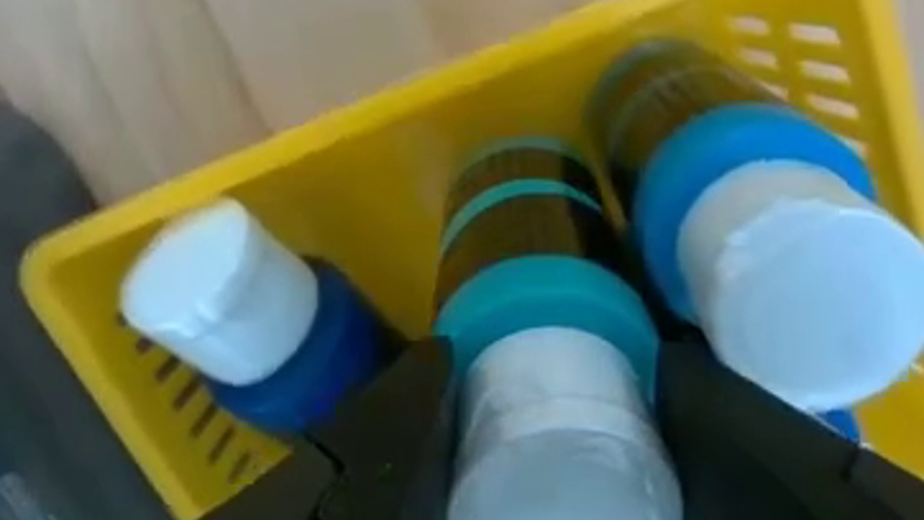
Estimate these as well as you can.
width of the white cap seen at [218, 290] (inches)	1.2
Distance (the white cap seen at [218, 290], the yellow tray seen at [367, 229]) (inches)	2.7
depth at the yellow tray (inches)	7.9
estimated depth of the white cap seen at [218, 290] (inches)	5.3
